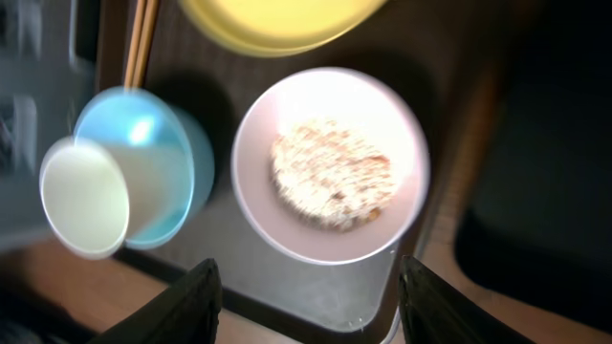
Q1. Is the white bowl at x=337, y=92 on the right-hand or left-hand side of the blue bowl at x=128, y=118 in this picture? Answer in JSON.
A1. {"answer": "right"}

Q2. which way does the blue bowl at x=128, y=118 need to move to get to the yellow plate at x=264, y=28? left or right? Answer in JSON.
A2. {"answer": "right"}

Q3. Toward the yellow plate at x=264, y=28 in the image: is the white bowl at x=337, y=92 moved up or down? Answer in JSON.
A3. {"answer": "up"}

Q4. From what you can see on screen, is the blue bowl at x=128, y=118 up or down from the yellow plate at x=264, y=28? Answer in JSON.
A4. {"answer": "down"}

